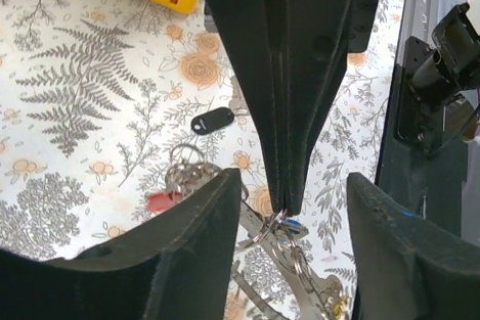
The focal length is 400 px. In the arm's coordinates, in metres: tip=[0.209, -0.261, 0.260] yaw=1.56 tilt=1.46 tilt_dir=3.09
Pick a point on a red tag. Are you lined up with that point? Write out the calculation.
Red tag: at (159, 202)
Going straight down, the gripper lands at: (274, 198)
Gap right in the picture: about -0.039 m
Gap up in the picture: about 0.075 m
Picture right, in the arm's axes = (cos(yaw), sin(yaw)) = (cos(1.56), sin(1.56)) = (0.011, 1.000)
Picture up, in the arm's axes = (-sin(yaw), cos(yaw)) = (-1.000, 0.011)
Move = gap right * picture right + gap up * picture up = -0.039 * (0.011, 1.000) + 0.075 * (-1.000, 0.011) = (-0.075, -0.038) m
Goal = tip + move = (0.209, -0.261) + (-0.075, -0.038) = (0.134, -0.299) m
Length of the move = sqrt((-0.075)^2 + (-0.038)^2) = 0.084 m
Lined up (within 0.02 m)? 0.084 >= 0.02, so no
